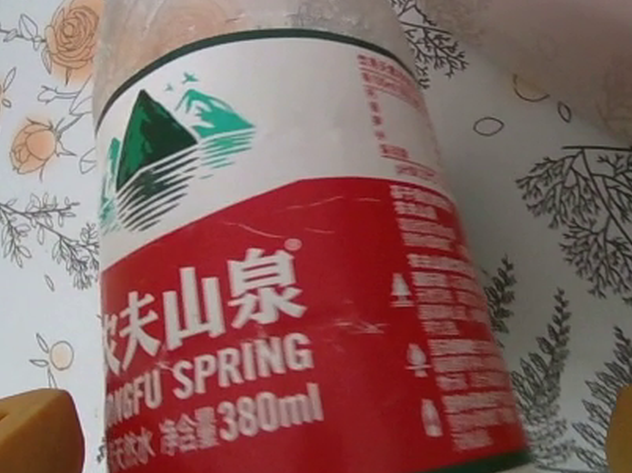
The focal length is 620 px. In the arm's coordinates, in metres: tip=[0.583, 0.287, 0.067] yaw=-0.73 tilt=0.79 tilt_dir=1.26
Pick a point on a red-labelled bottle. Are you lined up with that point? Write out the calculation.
Red-labelled bottle: pixel (294, 291)
Going straight down, the gripper lands at: (345, 419)
Gap right in the image: about 0.004 m
Gap up in the image: about 0.017 m
Image right, in the arm's axes = (cos(yaw), sin(yaw)) = (cos(-0.73), sin(-0.73)) = (0.745, -0.667)
Image up, in the arm's axes = (-sin(yaw), cos(yaw)) = (0.667, 0.745)
Move = gap right * image right + gap up * image up = 0.004 * (0.745, -0.667) + 0.017 * (0.667, 0.745) = (0.014, 0.010) m
Target = tip + move = (0.583, 0.287) + (0.014, 0.010) = (0.597, 0.297) m
Length of the move = sqrt(0.014^2 + 0.010^2) = 0.017 m
Lined up (within 0.02 m)? 0.017 < 0.02, so yes
